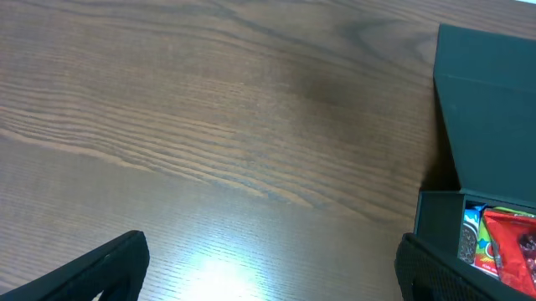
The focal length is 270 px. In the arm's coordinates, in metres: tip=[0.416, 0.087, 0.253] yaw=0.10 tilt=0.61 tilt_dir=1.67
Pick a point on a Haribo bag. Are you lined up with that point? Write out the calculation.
Haribo bag: pixel (511, 226)
Going straight down, the gripper lands at: (268, 208)
Gap right in the picture ≈ 0.270 m
Gap up in the picture ≈ -0.014 m
Picture right, in the arm's axes = (cos(yaw), sin(yaw)) = (cos(0.10), sin(0.10)) = (0.995, 0.100)
Picture up, in the arm's axes = (-sin(yaw), cos(yaw)) = (-0.100, 0.995)
Move = gap right × picture right + gap up × picture up = 0.270 × (0.995, 0.100) + (-0.014) × (-0.100, 0.995) = (0.270, 0.013) m
Goal = tip + move = (0.416, 0.087) + (0.270, 0.013) = (0.686, 0.100) m
Distance to move = √(0.270² + 0.013²) = 0.270 m
Lined up (within 0.02 m)? 0.270 ≥ 0.02, so no
